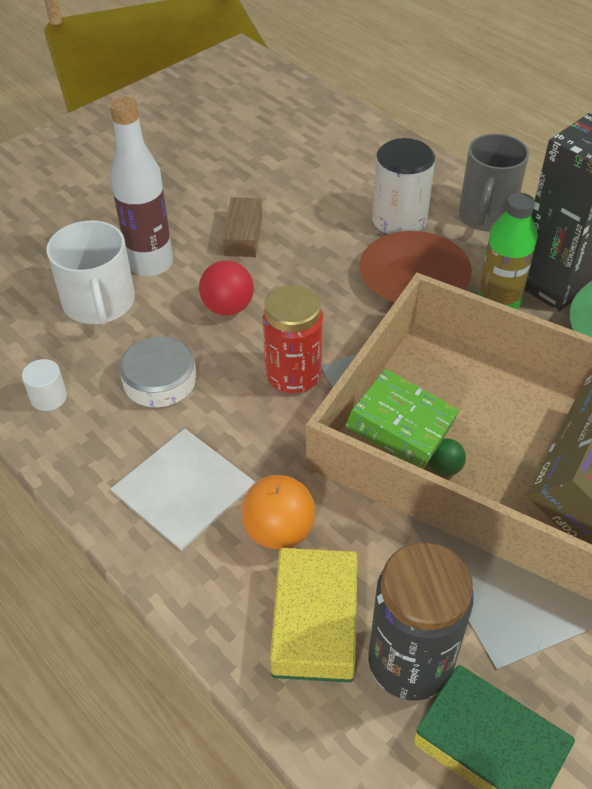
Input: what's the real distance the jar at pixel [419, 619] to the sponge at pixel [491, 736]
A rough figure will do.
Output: Approximately 6 inches.
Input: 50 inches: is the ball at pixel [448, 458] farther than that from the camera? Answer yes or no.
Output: No
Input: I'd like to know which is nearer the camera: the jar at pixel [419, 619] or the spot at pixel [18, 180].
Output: The jar at pixel [419, 619] is nearer the lens.
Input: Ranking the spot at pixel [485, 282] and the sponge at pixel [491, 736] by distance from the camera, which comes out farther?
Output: It's the spot at pixel [485, 282].
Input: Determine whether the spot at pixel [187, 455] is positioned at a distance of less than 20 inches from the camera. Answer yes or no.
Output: No
